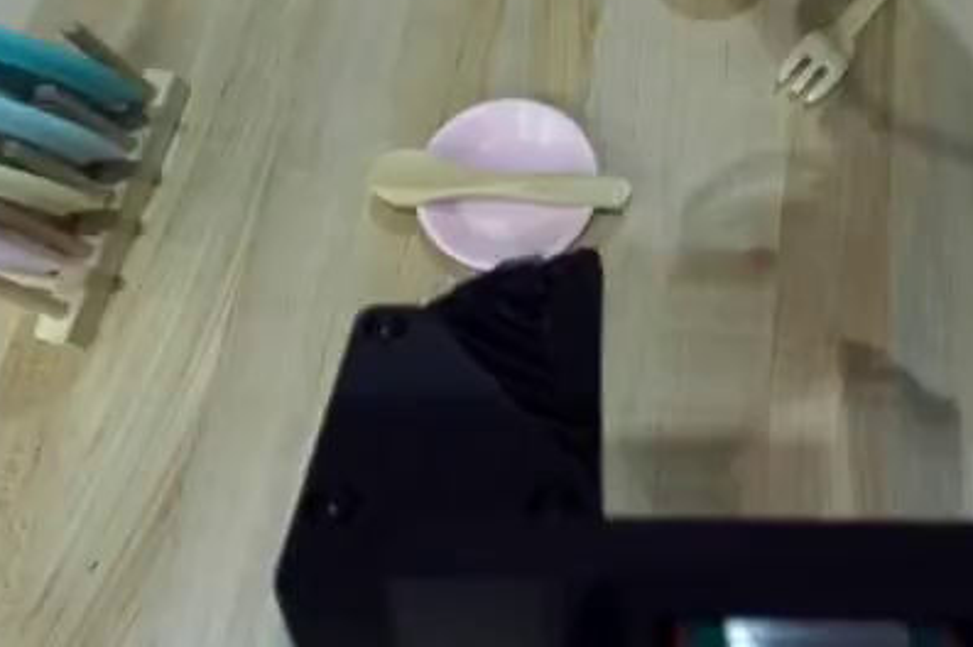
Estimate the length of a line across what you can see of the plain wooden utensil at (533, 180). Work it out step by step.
Physical size ≈ 11.0 cm
Opposite edges: (368, 179), (628, 182)
Size in the image = sqrt((628 - 368)^2 + (182 - 179)^2) = 260 px
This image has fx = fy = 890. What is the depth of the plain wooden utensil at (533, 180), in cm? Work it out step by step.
Depth = focal length * physical size / size in the image = 890 * 11.0 / 260 = 37.7 cm
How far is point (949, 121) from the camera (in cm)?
39.6
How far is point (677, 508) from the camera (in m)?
0.345
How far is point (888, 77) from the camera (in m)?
0.404
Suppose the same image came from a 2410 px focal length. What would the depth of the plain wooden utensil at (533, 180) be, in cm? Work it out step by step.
Depth = focal length * physical size / size in the image = 2410 * 11.0 / 260 = 102.0 cm
